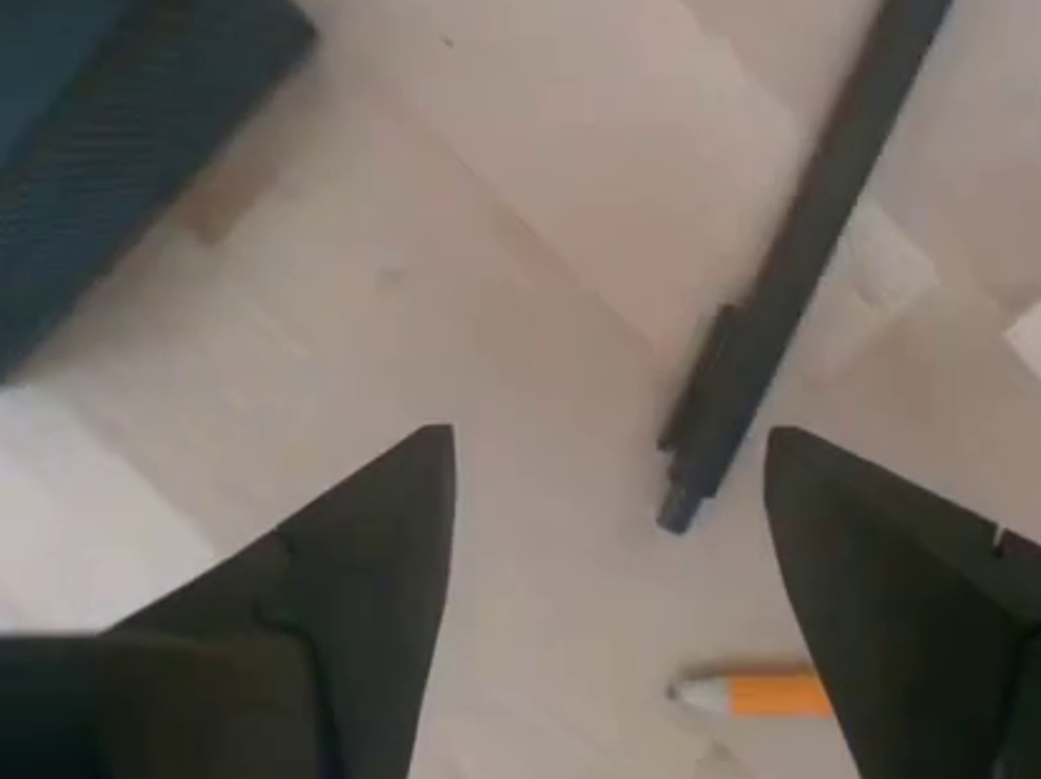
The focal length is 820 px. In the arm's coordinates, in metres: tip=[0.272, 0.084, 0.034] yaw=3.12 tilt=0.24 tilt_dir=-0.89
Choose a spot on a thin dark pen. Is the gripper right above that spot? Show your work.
Thin dark pen: at (820, 202)
Spot straight below the gripper: (649, 386)
Offset right in the picture ≈ 0.029 m
Offset up in the picture ≈ 0.035 m
Picture right, in the arm's axes = (cos(yaw), sin(yaw)) = (cos(3.12), sin(3.12)) = (-1.000, 0.022)
Picture up, in the arm's axes = (-sin(yaw), cos(yaw)) = (-0.022, -1.000)
Move = offset right × picture right + offset up × picture up = 0.029 × (-1.000, 0.022) + 0.035 × (-0.022, -1.000) = (-0.030, -0.034) m
Goal = tip + move = (0.272, 0.084) + (-0.030, -0.034) = (0.242, 0.050) m
Distance to move = √((-0.030)² + (-0.034)²) = 0.045 m
Lined up (within 0.02 m)? 0.045 ≥ 0.02, so no
